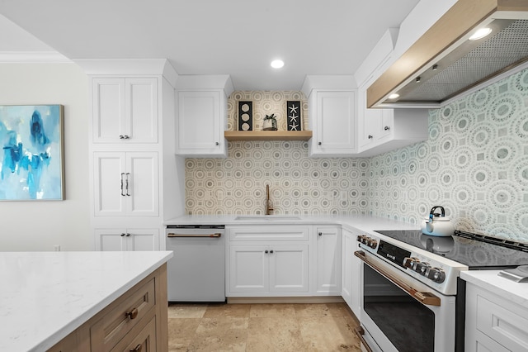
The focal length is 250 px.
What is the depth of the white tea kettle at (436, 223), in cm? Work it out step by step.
Opposite edges: (421, 225), (454, 225)
True span ≈ 21.5 cm
Span in pixels = 454 − 421 = 33 px
Distance = focal length × true span / span in pixels = 250 × 21.5 / 33 = 162.9 cm
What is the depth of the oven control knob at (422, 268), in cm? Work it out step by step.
Opposite edges: (413, 265), (429, 266)
True span ≈ 7.7 cm
Span in pixels = √((429 − 413)² + (266 − 265)²) = 16 px
Distance = focal length × true span / span in pixels = 250 × 7.7 / 16 = 120.3 cm
